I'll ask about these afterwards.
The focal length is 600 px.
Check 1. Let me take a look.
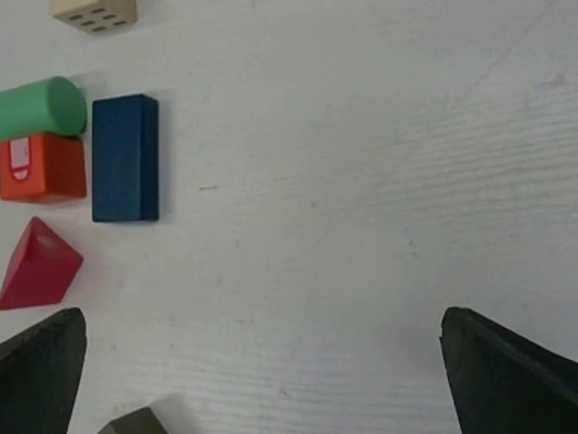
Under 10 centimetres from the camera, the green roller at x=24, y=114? no
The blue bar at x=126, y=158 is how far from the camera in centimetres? 27.4 centimetres
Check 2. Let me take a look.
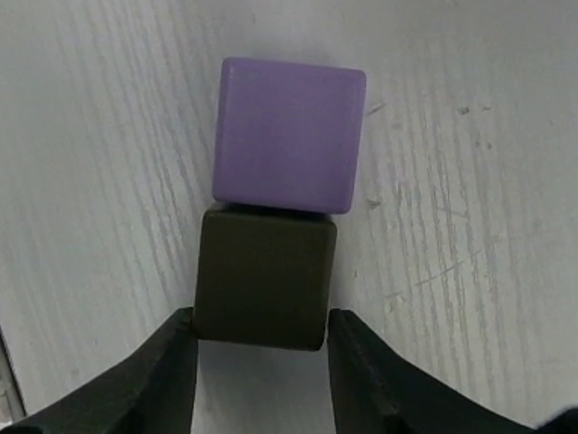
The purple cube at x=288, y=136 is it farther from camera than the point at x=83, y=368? no
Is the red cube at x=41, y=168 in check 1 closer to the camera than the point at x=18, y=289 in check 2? no
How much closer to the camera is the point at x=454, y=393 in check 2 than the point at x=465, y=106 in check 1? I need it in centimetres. 14.5 centimetres
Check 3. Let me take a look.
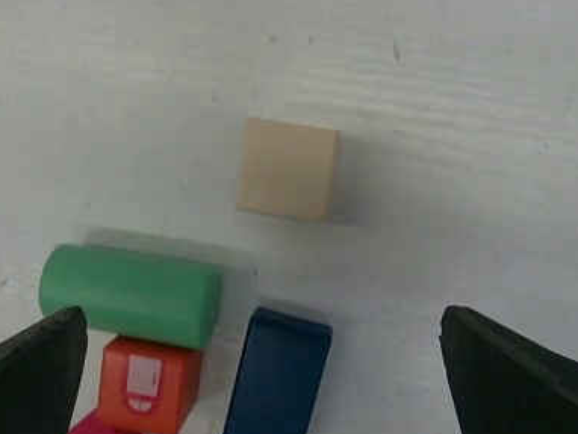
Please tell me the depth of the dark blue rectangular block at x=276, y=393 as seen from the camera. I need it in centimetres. 21.3 centimetres
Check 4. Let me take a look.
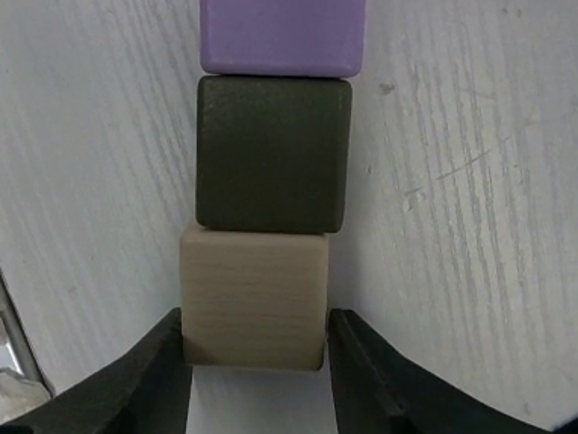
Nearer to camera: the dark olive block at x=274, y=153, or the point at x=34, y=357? the dark olive block at x=274, y=153
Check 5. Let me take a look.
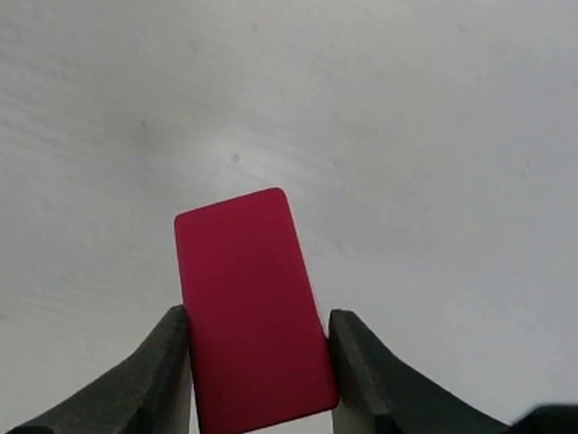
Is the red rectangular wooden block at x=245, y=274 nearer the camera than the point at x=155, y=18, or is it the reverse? the red rectangular wooden block at x=245, y=274
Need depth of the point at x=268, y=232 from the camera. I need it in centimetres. 13.9 centimetres
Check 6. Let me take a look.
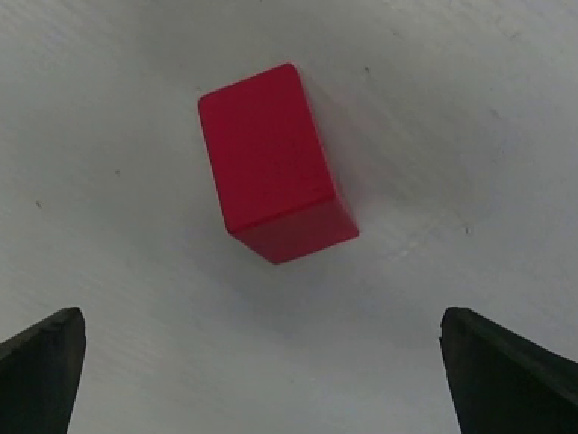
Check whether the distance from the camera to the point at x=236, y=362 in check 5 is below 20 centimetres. yes
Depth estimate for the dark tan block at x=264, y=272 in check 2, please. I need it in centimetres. 12.8 centimetres
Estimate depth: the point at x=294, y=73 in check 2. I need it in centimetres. 12.1 centimetres
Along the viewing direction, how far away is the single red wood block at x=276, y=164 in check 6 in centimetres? 15.0 centimetres
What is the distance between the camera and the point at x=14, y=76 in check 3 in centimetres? 22.4 centimetres
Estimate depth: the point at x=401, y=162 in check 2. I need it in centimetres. 15.0 centimetres
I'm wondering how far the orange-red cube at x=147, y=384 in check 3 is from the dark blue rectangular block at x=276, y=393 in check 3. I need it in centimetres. 4.6 centimetres
